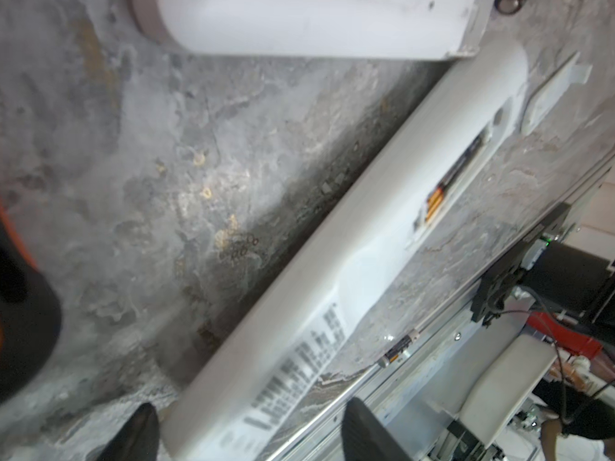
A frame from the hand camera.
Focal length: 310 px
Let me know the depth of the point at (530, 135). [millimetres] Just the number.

257

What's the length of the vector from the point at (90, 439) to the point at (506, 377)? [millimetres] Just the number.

769

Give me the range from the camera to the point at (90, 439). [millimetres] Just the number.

87

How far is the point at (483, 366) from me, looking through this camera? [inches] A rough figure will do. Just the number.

26

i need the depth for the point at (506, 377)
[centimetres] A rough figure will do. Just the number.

68

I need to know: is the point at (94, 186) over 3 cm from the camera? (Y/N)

Y

